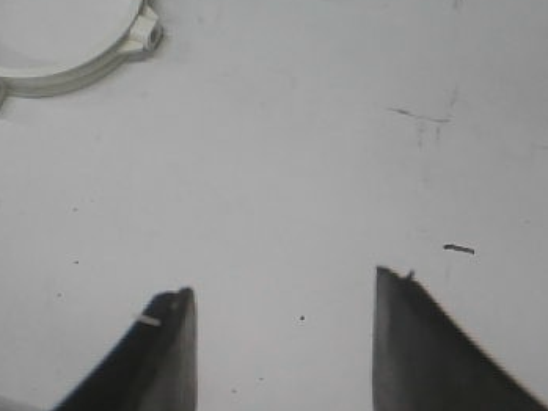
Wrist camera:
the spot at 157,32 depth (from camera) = 44.6 cm
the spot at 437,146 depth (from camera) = 41.8 cm
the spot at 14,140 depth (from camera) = 42.9 cm
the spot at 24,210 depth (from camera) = 41.2 cm
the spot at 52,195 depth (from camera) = 41.5 cm
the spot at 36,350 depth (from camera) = 38.3 cm
